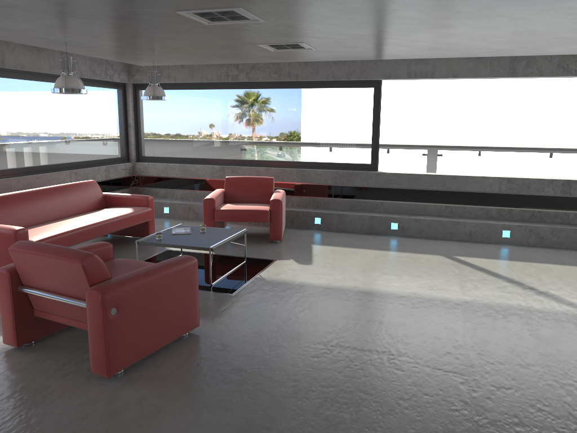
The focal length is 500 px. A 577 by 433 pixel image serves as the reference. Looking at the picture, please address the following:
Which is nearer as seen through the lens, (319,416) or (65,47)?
(319,416)

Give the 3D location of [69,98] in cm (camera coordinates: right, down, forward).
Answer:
(-358, -193, 818)

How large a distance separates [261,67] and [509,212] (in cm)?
470

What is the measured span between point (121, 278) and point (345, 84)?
588 cm

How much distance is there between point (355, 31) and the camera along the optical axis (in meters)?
4.83

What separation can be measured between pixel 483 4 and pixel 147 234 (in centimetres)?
553

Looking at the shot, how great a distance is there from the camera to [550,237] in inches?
289

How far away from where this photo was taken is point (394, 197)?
27.2ft

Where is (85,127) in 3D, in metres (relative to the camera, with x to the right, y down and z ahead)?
(-3.49, -1.53, 8.58)

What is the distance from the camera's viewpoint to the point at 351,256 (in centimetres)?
676

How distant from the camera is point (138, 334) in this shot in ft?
11.9

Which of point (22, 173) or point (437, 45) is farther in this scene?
point (22, 173)

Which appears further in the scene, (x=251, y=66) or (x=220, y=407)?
(x=251, y=66)

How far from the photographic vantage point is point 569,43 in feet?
17.8

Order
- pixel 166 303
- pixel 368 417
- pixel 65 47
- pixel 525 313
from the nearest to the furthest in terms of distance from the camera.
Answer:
pixel 368 417, pixel 166 303, pixel 525 313, pixel 65 47

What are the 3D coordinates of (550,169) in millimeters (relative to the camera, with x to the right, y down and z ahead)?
(5097, -905, 9732)

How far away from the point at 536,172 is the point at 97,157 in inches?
328

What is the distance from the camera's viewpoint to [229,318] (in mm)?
4604

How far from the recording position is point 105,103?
904 centimetres

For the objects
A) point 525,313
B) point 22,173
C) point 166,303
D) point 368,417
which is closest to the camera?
point 368,417

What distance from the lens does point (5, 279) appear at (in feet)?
12.4

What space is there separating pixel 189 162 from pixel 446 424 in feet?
24.3

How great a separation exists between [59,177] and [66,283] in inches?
192
